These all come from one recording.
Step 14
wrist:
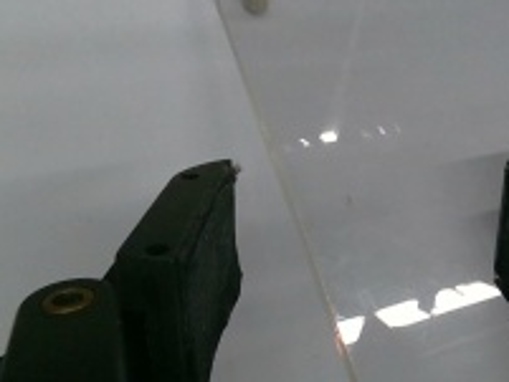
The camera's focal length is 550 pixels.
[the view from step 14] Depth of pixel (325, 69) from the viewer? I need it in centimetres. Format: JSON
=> {"result_cm": 17.5}
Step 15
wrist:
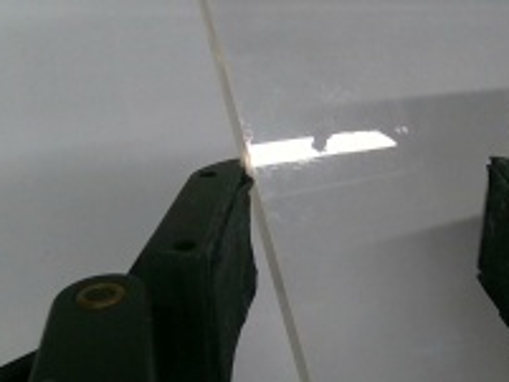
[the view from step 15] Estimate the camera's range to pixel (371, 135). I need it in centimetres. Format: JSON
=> {"result_cm": 17.7}
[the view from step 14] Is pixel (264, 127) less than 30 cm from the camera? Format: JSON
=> {"result": true}
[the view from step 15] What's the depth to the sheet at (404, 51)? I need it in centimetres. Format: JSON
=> {"result_cm": 19.1}
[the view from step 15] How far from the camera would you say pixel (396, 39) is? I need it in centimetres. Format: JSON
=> {"result_cm": 19.1}
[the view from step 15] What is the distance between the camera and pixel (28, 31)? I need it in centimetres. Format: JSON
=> {"result_cm": 15.1}
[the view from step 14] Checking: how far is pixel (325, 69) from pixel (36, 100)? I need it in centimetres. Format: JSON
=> {"result_cm": 8.3}
